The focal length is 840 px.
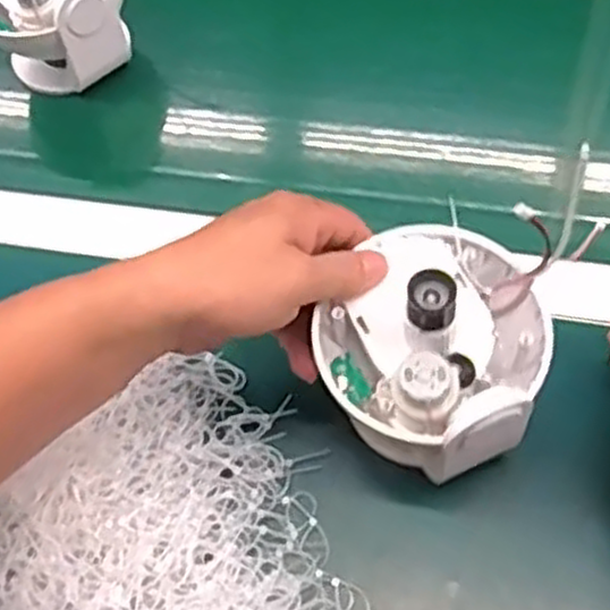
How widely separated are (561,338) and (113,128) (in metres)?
0.397

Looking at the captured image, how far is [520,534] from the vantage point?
44.6 centimetres

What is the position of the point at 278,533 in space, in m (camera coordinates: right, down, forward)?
(-0.014, 0.120, 0.457)

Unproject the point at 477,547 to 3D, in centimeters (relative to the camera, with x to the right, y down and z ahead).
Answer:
(9.0, 12.4, 44.6)

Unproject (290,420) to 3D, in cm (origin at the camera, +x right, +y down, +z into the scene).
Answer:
(-0.8, 6.6, 49.3)

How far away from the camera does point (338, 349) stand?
0.447 meters

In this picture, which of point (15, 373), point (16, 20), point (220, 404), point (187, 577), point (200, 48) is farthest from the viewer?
point (200, 48)

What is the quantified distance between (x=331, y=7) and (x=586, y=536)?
0.489m

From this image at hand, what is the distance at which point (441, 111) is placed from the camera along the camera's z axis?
2.223ft

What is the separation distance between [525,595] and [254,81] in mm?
433

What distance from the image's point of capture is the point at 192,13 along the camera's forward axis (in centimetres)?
68.7

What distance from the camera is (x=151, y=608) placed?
42.4 centimetres

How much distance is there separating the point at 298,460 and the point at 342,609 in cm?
8.0

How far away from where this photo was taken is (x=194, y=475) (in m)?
0.461

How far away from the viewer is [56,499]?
0.441 meters

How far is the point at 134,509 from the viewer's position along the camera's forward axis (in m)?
0.443

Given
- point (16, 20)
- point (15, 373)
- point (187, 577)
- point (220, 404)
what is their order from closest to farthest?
1. point (15, 373)
2. point (187, 577)
3. point (220, 404)
4. point (16, 20)

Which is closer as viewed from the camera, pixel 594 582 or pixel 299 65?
pixel 594 582

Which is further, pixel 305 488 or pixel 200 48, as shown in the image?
pixel 200 48

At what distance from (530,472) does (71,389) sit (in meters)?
0.241

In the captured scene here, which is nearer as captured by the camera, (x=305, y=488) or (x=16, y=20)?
(x=305, y=488)

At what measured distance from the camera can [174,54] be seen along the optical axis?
2.194ft

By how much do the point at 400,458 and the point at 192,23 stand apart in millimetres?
410
